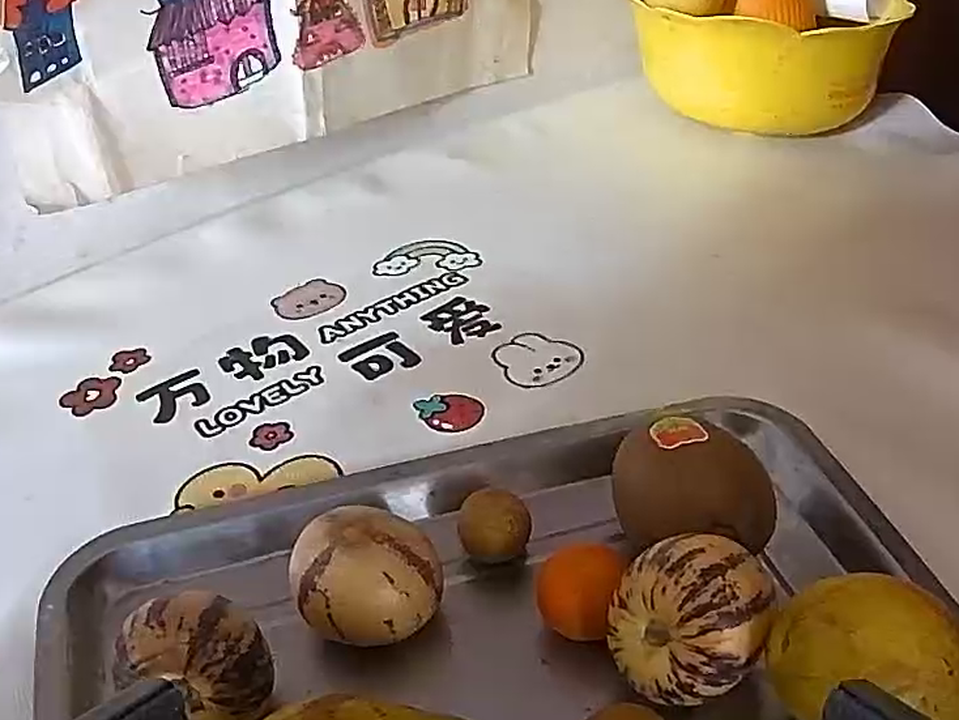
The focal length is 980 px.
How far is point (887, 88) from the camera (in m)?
0.72
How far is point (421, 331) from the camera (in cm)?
48.3
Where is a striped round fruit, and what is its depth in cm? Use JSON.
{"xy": [693, 600], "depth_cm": 28.6}
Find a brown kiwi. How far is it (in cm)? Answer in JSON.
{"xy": [678, 476], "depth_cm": 32.6}
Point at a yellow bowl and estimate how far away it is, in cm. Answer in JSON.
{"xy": [744, 75], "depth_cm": 59.2}
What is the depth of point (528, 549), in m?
0.36
